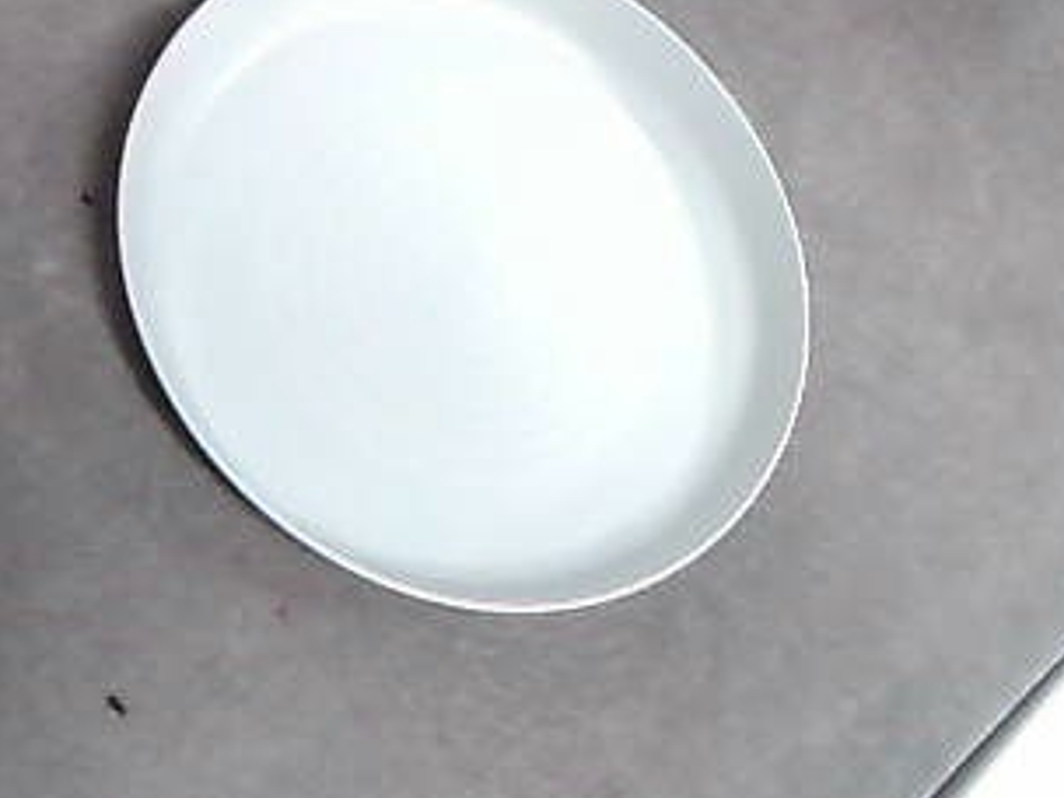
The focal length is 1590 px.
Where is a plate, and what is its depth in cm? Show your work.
Pixel: (463, 267)
Endpoints: (200, 6), (727, 533)
Span in the image = √((727 − 200)² + (533 − 6)²) = 745 px
Actual span ≈ 19.0 cm
Depth = focal length × actual span ÷ span in the image = 1590 × 19.0 ÷ 745 = 40.6 cm
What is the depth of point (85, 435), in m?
0.373
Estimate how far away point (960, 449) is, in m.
0.477
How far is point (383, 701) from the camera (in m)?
0.385
